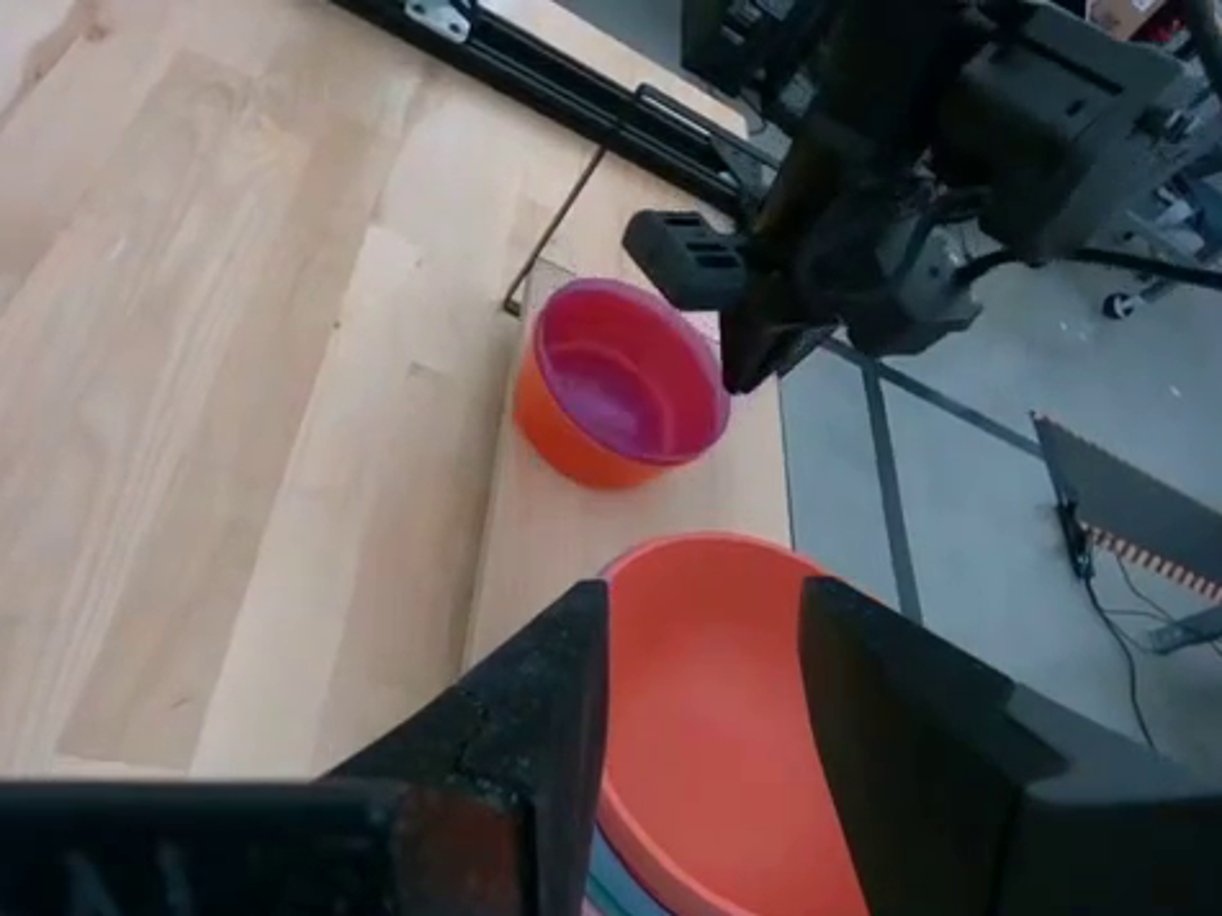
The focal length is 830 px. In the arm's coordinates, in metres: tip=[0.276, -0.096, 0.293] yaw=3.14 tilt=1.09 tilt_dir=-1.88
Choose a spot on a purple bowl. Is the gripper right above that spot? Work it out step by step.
Purple bowl: pixel (618, 387)
Where the gripper would land: below the picture
Gap right in the picture ≈ 0.124 m
Gap up in the picture ≈ 0.290 m
Picture right, in the arm's axes = (cos(yaw), sin(yaw)) = (cos(3.14), sin(3.14)) = (-1.000, 0.002)
Picture up, in the arm's axes = (-sin(yaw), cos(yaw)) = (-0.002, -1.000)
Move = gap right × picture right + gap up × picture up = 0.124 × (-1.000, 0.002) + 0.290 × (-0.002, -1.000) = (-0.125, -0.290) m
Target = tip + move = (0.276, -0.096) + (-0.125, -0.290) = (0.151, -0.386) m
Distance to move = √((-0.125)² + (-0.290)²) = 0.316 m
Lined up (within 0.02 m)? 0.316 ≥ 0.02, so no
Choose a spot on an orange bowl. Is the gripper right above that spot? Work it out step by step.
Orange bowl: pixel (724, 654)
Where the gripper would land: below the picture
Gap right in the picture ≈ 0.136 m
Gap up in the picture ≈ 0.093 m
Picture right, in the arm's axes = (cos(yaw), sin(yaw)) = (cos(3.14), sin(3.14)) = (-1.000, 0.002)
Picture up, in the arm's axes = (-sin(yaw), cos(yaw)) = (-0.002, -1.000)
Move = gap right × picture right + gap up × picture up = 0.136 × (-1.000, 0.002) + 0.093 × (-0.002, -1.000) = (-0.136, -0.093) m
Target = tip + move = (0.276, -0.096) + (-0.136, -0.093) = (0.140, -0.189) m
Distance to move = √((-0.136)² + (-0.093)²) = 0.165 m
Lined up (within 0.02 m)? 0.165 ≥ 0.02, so no
